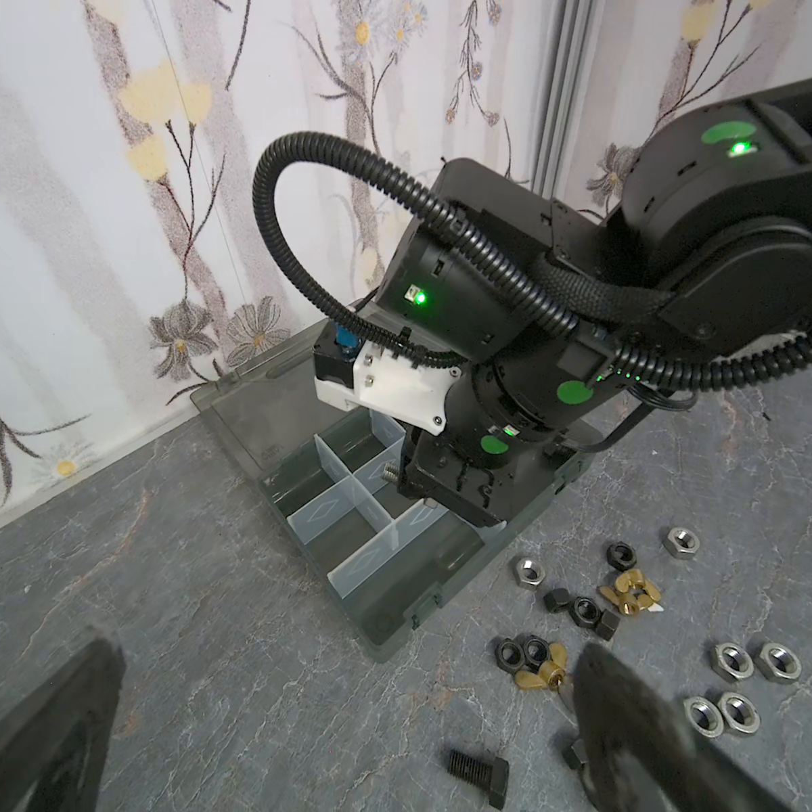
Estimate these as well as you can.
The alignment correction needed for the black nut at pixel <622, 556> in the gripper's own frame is 25.9 cm to the right and 22.1 cm down.
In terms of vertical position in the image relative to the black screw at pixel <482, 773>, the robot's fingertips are further up.
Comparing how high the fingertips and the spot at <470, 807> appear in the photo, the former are higher.
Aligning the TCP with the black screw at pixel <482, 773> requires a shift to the right.
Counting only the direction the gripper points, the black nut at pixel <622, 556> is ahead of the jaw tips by 25.0 cm.
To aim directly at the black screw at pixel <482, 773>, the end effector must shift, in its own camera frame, down.
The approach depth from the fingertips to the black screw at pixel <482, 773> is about 11.2 cm.
